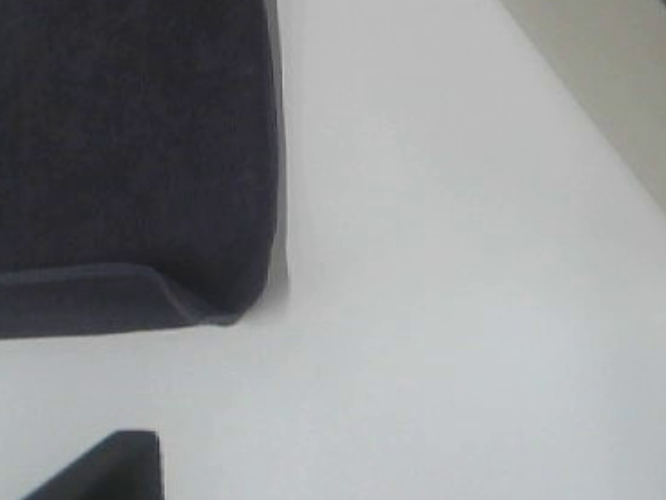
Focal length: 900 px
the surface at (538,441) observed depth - 16.5 inches
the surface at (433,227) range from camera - 17.7 inches
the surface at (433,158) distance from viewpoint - 18.0 inches
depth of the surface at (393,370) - 17.3 inches
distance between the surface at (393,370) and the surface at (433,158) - 4.3 inches
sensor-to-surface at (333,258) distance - 18.0 inches
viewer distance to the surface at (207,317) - 17.4 inches
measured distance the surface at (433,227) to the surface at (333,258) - 2.1 inches
